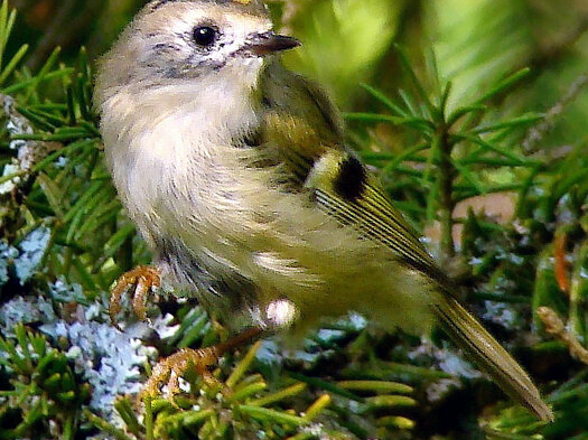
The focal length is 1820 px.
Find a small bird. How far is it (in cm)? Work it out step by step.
Location: (261, 189)
Edge pixels: (123, 31), (542, 419)
Size in pixels = √((542 − 123)² + (419 − 31)²) = 571 px
Real size ≈ 9.4 cm
Depth = focal length × real size / size in pixels = 1820 × 9.4 / 571 = 30.0 cm
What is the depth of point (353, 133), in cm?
32.6
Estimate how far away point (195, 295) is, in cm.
28.9
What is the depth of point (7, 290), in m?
0.244
